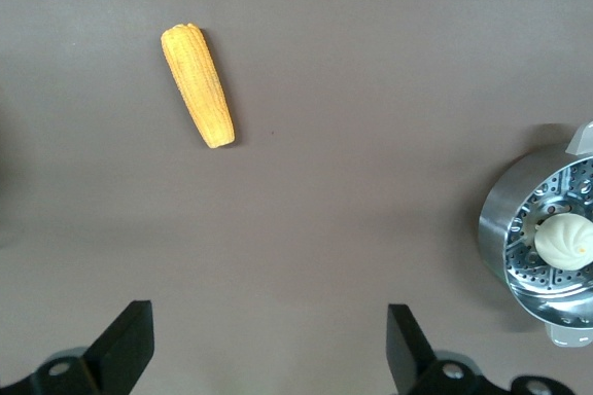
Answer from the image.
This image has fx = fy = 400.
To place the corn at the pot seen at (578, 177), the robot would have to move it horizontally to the right in the image.
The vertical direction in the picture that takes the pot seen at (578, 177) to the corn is up.
